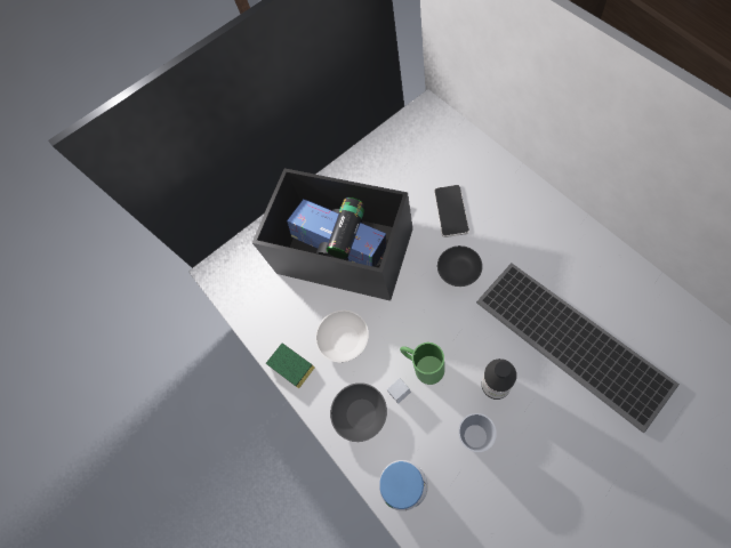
<question>what is distance of the bottle at (498, 379) to the camera
Reply in plain English.</question>
<answer>95.1 centimeters, roughly.</answer>
<question>what depth is the surface at (667, 378) at
Reply in plain English.</question>
<answer>Somewhere near 101.1 centimeters.</answer>
<question>Tell me the distance between the camera and the bowl at (359, 412). Reply in plain English.</question>
<answer>It's roughly 109.5 centimeters from the lens.</answer>
<question>Is distance camera to the phone at (451, 211) smaller than 50 centimeters? True or false?</question>
<answer>False.</answer>
<question>Quick check: how far is the bowl at (359, 412) from the bottle at (498, 379)? Reply in plain English.</question>
<answer>Straight line: 32.1 centimeters.</answer>
<question>Does the mug at (426, 362) appear deeper in the image than the surface at (90, 281)? True or false?</question>
<answer>False.</answer>
